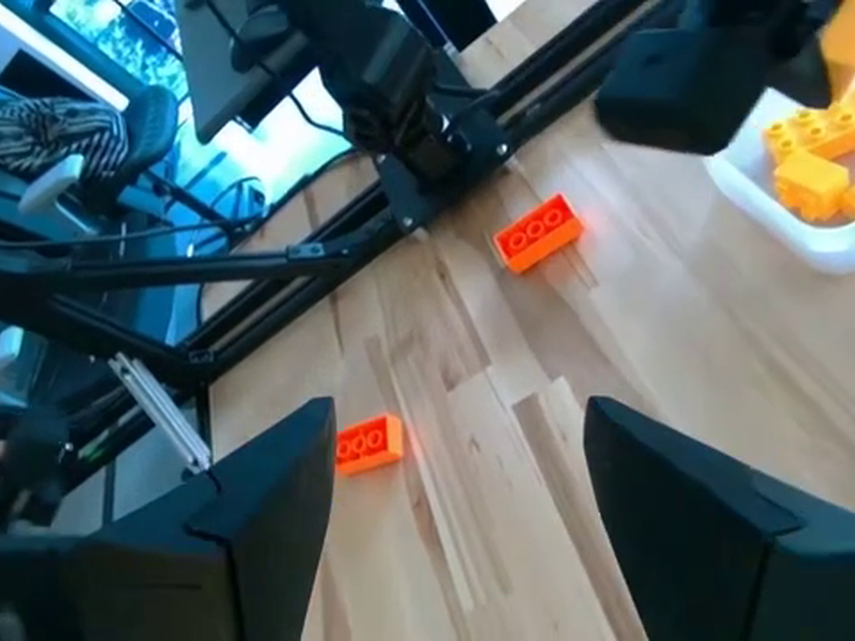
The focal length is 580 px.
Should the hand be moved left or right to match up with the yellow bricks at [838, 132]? Right
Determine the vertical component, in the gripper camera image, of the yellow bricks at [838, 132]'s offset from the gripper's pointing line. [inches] Up: 1.6 inches
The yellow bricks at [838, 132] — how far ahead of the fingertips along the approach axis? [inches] Approx. 10.7 inches
